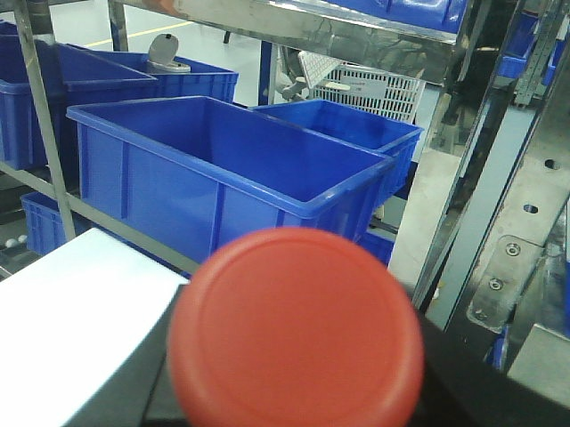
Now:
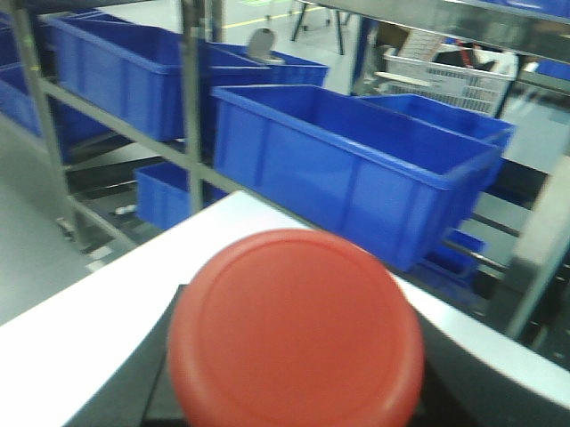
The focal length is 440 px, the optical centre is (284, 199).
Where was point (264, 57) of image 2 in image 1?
[169, 64]
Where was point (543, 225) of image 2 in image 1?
[409, 256]
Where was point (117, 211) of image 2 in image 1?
[7, 243]
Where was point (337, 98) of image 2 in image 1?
[231, 110]
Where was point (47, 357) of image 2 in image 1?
out of view
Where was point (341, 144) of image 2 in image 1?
[201, 170]
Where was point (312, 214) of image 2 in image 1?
[185, 248]
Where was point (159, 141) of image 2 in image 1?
[22, 170]
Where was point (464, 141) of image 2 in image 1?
[357, 153]
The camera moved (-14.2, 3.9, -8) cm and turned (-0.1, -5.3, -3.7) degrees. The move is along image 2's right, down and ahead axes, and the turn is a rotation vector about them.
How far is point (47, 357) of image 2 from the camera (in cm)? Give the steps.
In image 1: out of view, so can't triangulate
Depth by eye ≈ 46.9 cm
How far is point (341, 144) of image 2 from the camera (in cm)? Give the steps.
In image 1: (201, 170)
Lens distortion: small
Corrected for the turn = (201, 170) rotated by (0.1, 5.3, 3.7) degrees = (245, 166)
Disparity in x = 245 − 341 = -96 px
Pixels from centre = 245 − 284 = -39 px
Depth = (focal length × move right − pixels from centre × move ahead) ÷ disparity = (440 × (-14.2) − (-39) × (-8)) ÷ (-96) = (-6248 − 312) ÷ (-96) = -6560 ÷ (-96) = 68.3 cm
